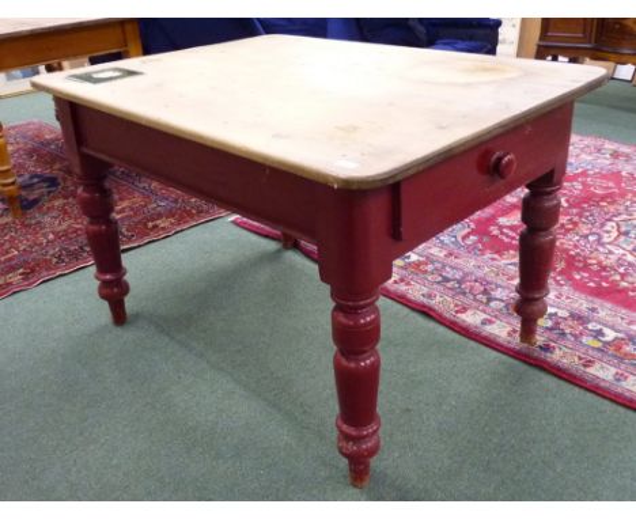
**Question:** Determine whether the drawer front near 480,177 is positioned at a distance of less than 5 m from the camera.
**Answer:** Yes

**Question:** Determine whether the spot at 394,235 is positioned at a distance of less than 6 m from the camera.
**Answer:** Yes

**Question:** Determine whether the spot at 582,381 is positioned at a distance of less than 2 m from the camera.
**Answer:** No

